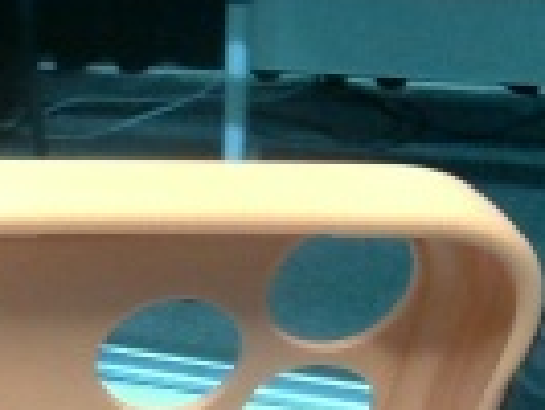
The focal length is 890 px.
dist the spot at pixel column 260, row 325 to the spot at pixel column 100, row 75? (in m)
2.16

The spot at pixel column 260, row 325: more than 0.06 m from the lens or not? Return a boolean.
True

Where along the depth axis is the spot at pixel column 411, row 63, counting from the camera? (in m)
1.65

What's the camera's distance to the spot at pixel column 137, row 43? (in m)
2.16

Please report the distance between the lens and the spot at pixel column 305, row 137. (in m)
1.96

